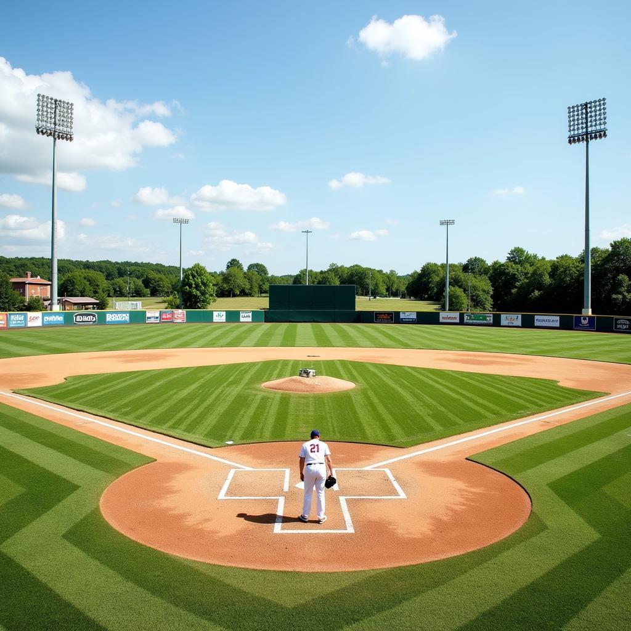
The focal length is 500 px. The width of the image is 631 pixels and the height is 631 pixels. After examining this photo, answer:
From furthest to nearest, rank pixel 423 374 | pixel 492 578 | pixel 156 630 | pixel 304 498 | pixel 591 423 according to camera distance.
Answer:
pixel 423 374
pixel 591 423
pixel 304 498
pixel 492 578
pixel 156 630

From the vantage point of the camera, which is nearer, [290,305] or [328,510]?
[328,510]

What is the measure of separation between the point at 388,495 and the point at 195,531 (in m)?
4.03

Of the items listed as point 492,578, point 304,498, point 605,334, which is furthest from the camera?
point 605,334

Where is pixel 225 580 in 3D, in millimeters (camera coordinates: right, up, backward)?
(-1293, -3790, -7121)

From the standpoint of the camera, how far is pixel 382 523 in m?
9.08

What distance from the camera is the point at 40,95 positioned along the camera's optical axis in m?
50.7

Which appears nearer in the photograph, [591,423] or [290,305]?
[591,423]

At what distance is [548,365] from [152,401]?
75.4 feet

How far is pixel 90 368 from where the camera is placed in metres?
27.8

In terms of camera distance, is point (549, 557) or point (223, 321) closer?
point (549, 557)

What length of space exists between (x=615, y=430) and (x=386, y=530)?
33.0 ft

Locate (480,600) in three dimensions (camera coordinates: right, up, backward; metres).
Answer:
(2.19, -3.78, -6.59)

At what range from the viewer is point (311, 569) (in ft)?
24.4

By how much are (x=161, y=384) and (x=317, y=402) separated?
8082 millimetres

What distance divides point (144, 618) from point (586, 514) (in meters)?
7.72

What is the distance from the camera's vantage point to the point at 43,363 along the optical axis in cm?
2939

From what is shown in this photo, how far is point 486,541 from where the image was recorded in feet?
27.5

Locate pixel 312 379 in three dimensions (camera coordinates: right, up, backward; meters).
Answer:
(-0.12, -2.78, -21.44)

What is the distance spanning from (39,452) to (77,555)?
604cm

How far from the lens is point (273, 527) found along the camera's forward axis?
8.87m

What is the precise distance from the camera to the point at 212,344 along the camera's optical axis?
4044cm

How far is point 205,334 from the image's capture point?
4819 cm
